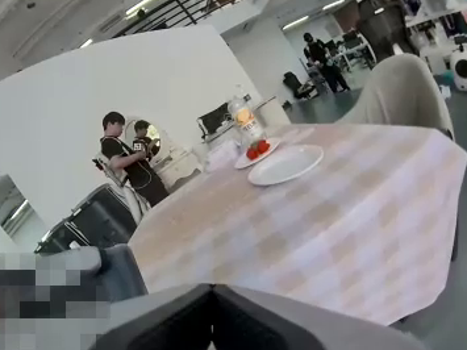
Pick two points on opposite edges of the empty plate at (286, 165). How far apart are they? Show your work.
Actual span ≈ 15.7 cm
Opposite edges: (247, 177), (322, 150)
Apparent span = √((322 − 247)² + (177 − 150)²) = 80 px
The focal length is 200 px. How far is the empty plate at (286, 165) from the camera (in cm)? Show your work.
Distance = focal length × actual span ÷ apparent span = 200 × 15.7 ÷ 80 = 39.2 cm
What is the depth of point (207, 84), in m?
2.454
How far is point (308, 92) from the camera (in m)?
4.576
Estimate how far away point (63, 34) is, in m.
3.612
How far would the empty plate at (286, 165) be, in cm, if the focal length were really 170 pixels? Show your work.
Distance = focal length × actual span ÷ apparent span = 170 × 15.7 ÷ 80 = 33.4 cm
